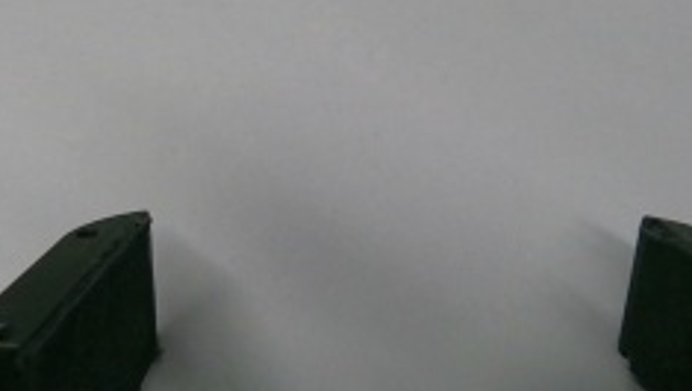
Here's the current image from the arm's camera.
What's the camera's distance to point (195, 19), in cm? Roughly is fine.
approximately 14 centimeters

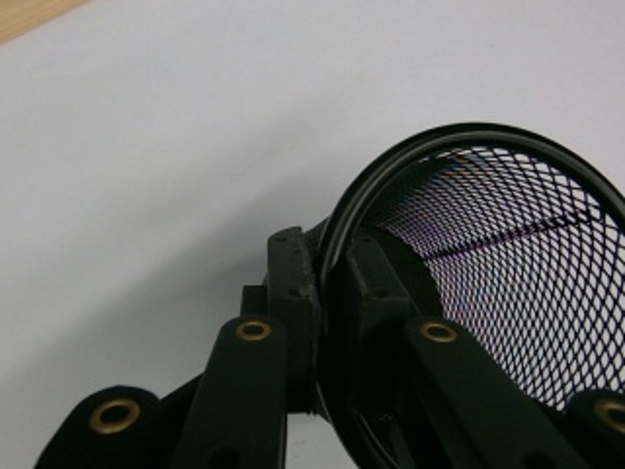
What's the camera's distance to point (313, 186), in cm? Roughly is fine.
approximately 25 centimeters

